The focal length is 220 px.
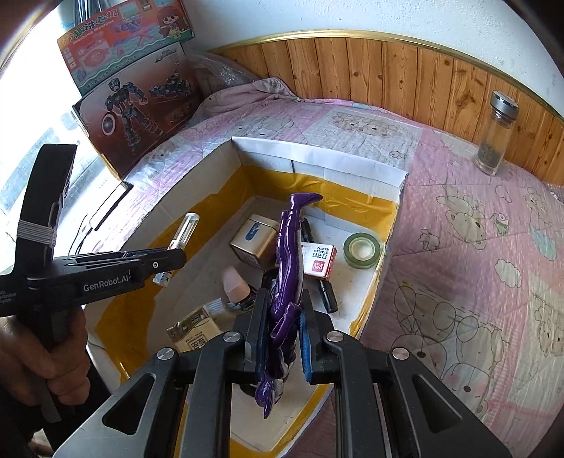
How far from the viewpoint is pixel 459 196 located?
0.280 m

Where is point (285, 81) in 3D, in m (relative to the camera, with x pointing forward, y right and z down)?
(0.561, 0.012, -0.503)

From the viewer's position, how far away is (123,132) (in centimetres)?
49.0

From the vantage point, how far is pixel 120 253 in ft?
0.537

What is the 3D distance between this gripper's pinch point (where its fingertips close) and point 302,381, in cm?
13.2

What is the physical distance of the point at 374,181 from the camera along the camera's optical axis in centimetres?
19.5

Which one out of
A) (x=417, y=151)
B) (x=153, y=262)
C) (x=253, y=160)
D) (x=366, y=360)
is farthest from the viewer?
(x=417, y=151)

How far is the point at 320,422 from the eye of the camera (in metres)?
0.162

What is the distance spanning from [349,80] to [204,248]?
1.833ft

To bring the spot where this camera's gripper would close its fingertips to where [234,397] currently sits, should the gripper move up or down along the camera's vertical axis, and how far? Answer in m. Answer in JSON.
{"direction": "down", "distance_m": 0.142}

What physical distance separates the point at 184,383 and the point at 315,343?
52 mm

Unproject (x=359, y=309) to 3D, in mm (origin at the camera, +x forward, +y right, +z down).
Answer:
(225, 88, 79)

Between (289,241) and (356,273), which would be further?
(356,273)

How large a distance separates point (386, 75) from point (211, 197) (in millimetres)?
520

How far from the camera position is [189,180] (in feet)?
0.757

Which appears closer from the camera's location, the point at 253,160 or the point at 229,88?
the point at 253,160

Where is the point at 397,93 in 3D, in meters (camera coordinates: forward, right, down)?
(0.409, 0.299, -0.376)

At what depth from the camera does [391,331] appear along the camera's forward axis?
204mm

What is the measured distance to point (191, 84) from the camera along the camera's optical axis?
24.09 inches

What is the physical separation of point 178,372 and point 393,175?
0.213 m

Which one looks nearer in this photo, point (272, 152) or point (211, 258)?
point (272, 152)

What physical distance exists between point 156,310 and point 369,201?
299 mm

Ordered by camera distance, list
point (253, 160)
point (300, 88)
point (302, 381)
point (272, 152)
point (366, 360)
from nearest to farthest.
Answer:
1. point (366, 360)
2. point (302, 381)
3. point (272, 152)
4. point (253, 160)
5. point (300, 88)

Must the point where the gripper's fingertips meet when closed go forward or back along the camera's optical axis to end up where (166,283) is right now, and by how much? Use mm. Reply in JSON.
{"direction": "forward", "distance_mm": 52}

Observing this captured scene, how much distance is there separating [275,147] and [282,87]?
20.06 inches

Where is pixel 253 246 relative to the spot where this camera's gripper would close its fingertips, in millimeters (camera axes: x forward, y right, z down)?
(117, -33, -29)

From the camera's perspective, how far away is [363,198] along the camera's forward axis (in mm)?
224
